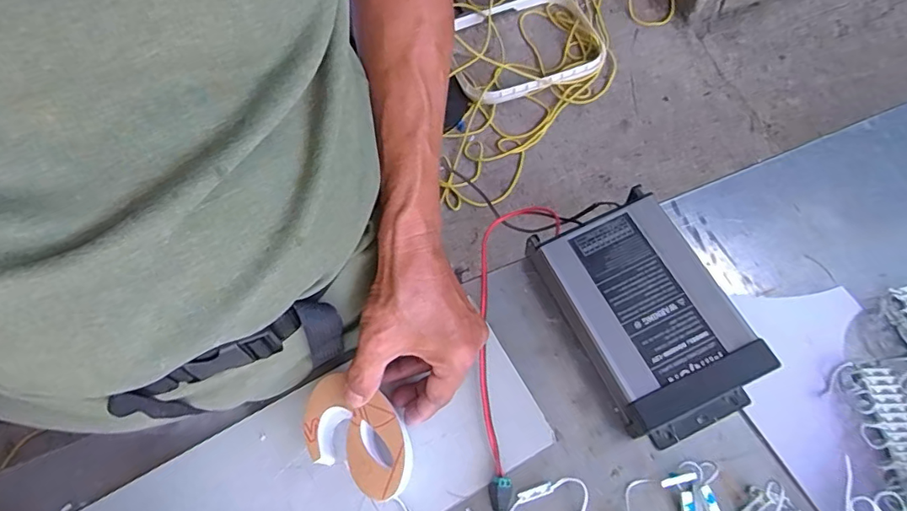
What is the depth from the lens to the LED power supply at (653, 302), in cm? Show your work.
Edge pixels: (598, 215), (715, 423)
True span across the view ≈ 19.2 cm
Apparent span = √((715 - 598)² + (423 - 215)²) = 239 px
Focal length ≈ 510 px
Distance = focal length · true span / apparent span = 510 · 19.2 / 239 = 41.0 cm
